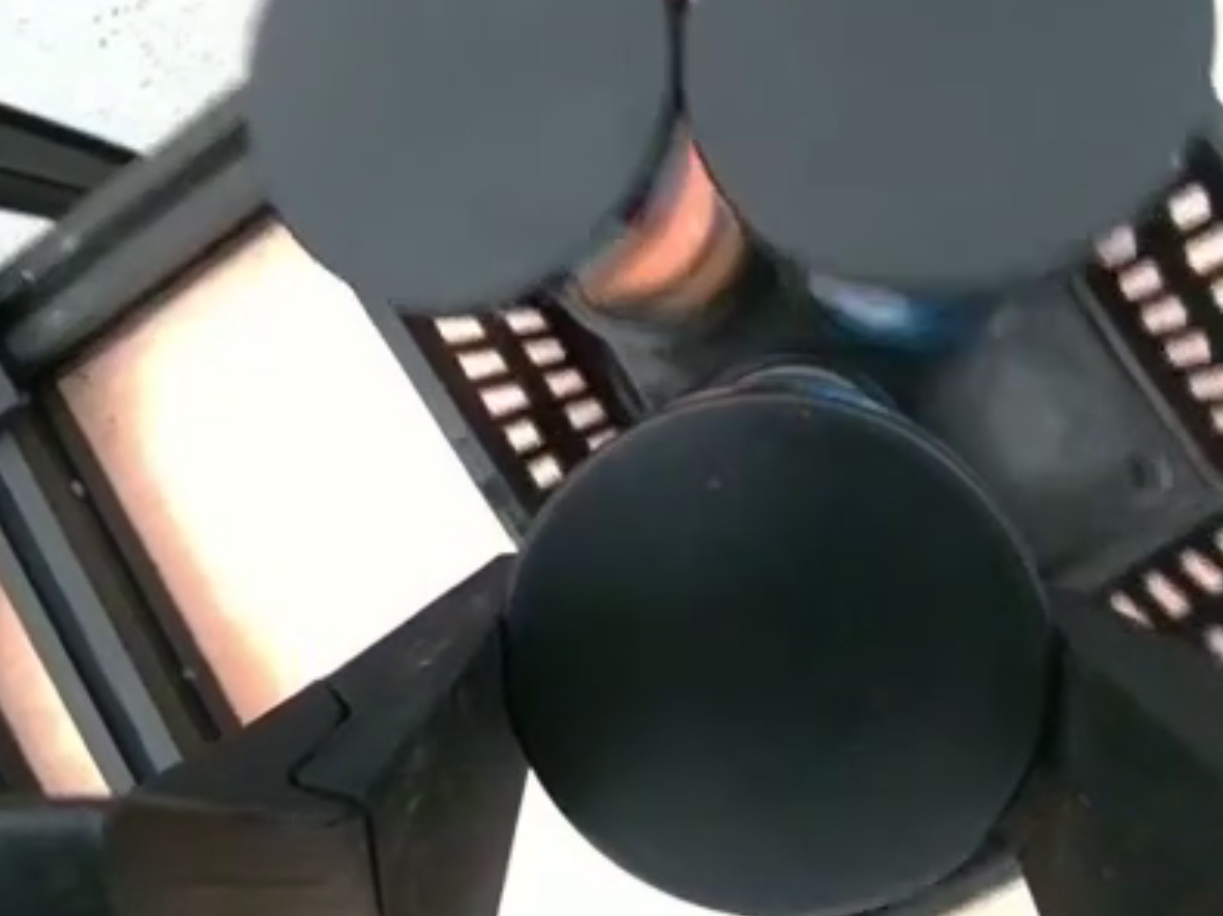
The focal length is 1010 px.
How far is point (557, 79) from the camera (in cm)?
9.6
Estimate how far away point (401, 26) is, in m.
0.100
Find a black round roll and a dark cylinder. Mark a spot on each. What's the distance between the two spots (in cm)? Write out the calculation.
Black round roll: at (945, 76), depth ≈ 8.1 cm
Dark cylinder: at (780, 638), depth ≈ 8.4 cm
Gap across the image ≈ 4.8 cm
Depth gap = 8.4 - 8.1 = 0.3 cm
Total distance = sqrt(gap across the image^2 + depth gap^2) = sqrt(4.8^2 + 0.3^2) = 4.8 cm
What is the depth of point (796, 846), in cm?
8.4
